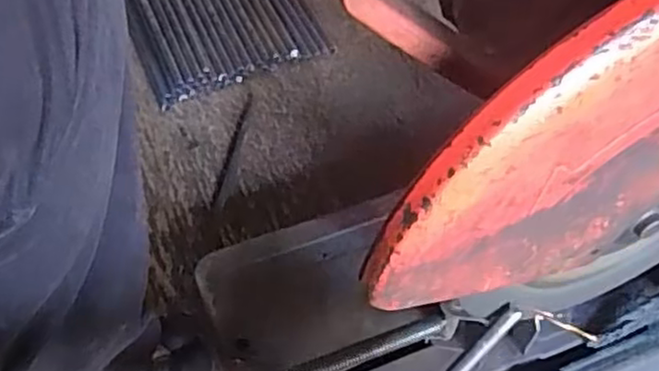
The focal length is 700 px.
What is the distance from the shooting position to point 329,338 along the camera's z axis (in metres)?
0.625

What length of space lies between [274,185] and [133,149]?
31.8cm

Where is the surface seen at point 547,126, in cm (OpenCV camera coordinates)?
(9.0, -2.4, 28.9)

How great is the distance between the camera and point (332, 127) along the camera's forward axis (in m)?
0.877

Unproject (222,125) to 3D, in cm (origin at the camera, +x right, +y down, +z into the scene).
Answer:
(-13.2, -7.5, 86.7)

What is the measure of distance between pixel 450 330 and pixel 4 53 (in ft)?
1.333

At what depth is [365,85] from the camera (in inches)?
35.49

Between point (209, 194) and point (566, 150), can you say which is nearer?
point (566, 150)

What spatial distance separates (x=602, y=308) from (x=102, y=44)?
0.487 metres

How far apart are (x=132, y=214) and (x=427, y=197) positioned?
0.895ft

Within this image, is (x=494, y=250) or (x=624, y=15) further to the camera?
(x=494, y=250)

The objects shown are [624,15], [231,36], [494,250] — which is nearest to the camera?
[624,15]

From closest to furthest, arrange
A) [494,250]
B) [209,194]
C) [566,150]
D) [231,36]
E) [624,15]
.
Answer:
1. [624,15]
2. [566,150]
3. [494,250]
4. [209,194]
5. [231,36]

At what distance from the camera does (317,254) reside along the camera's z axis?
0.680m

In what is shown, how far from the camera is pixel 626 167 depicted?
0.330 m

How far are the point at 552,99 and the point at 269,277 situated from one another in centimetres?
43.3

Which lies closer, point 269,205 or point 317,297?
point 317,297

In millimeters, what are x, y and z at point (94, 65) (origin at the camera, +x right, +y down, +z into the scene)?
(-130, -67, 389)

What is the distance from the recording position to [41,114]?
357 mm

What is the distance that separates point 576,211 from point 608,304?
34.4cm

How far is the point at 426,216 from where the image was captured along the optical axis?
31.2 centimetres

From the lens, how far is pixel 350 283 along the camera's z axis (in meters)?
0.663

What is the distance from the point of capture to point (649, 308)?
61.1cm
